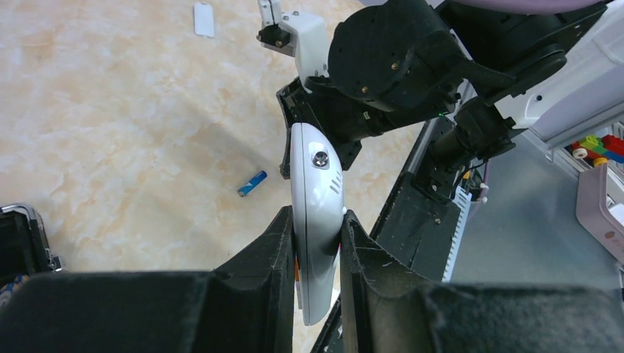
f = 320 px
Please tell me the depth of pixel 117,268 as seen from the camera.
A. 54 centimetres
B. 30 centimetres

B

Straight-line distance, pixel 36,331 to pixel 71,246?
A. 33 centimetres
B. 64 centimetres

A

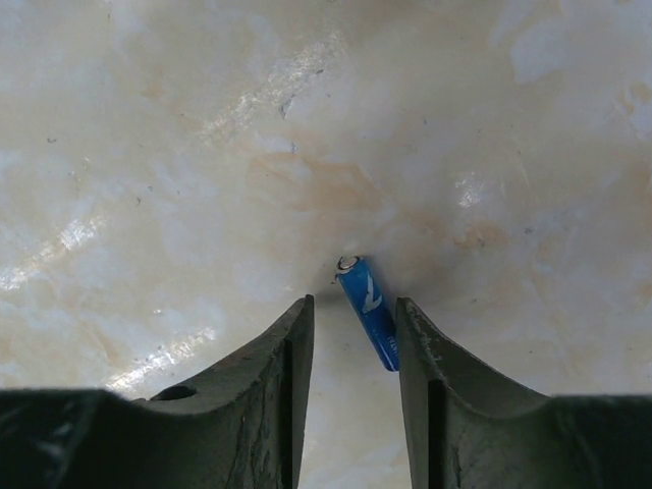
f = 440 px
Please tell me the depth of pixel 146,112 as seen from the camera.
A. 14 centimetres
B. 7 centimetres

A

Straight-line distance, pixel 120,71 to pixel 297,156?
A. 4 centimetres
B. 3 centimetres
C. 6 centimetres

C

